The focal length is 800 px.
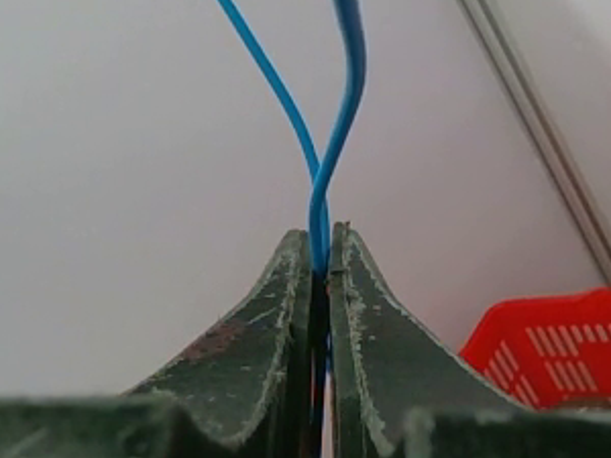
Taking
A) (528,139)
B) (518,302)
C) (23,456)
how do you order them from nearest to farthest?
(23,456) < (518,302) < (528,139)

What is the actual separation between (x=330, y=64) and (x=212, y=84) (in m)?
0.140

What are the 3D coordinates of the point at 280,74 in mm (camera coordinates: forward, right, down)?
(875, -28, -172)

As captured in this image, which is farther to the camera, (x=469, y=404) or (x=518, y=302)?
(x=518, y=302)

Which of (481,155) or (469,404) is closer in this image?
(469,404)

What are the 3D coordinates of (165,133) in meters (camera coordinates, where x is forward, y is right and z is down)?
(0.835, -0.145, -0.101)

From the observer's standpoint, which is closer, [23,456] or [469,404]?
[23,456]

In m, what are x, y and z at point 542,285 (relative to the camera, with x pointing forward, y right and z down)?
(1.043, 0.311, 0.073)

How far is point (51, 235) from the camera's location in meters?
0.807

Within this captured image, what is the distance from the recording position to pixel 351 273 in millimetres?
118

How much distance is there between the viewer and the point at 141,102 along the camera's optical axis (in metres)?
0.822

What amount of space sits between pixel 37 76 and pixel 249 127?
0.222 meters

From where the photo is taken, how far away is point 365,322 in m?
0.100

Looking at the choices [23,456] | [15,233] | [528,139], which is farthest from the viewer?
[528,139]

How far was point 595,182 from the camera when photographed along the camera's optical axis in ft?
3.269

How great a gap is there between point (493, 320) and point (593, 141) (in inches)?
9.77

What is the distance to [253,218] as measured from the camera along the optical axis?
882 millimetres

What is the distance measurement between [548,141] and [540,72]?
95 mm

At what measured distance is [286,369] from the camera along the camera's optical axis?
0.089 m

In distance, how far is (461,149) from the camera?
0.972 metres

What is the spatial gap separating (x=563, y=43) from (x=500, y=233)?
0.832 ft

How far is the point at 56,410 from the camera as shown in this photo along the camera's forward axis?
35 mm

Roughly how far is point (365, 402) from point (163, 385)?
0.065 ft
